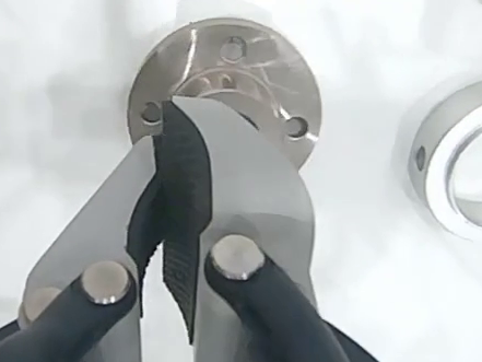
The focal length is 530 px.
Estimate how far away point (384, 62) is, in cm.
15.4
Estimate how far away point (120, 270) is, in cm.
8.7
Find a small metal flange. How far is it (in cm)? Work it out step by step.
Position in the image: (257, 77)
Opposite edges: (137, 72), (320, 100)
Size in the image = sqrt((320 - 137)^2 + (100 - 72)^2) = 185 px
True size ≈ 5.4 cm
Depth = focal length * true size / size in the image = 530 * 5.4 / 185 = 15.5 cm
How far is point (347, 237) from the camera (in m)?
0.180
